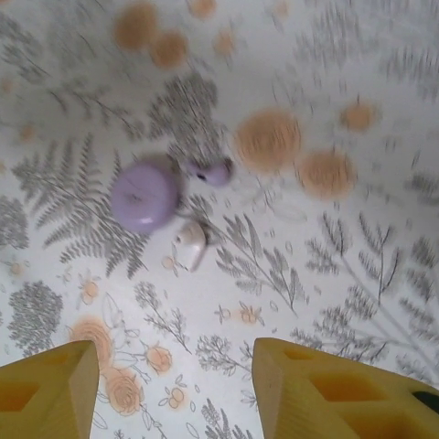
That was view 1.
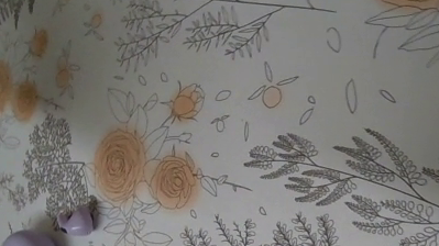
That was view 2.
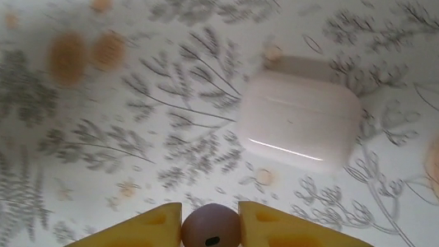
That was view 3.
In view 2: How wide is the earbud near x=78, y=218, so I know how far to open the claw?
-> 1.9 cm
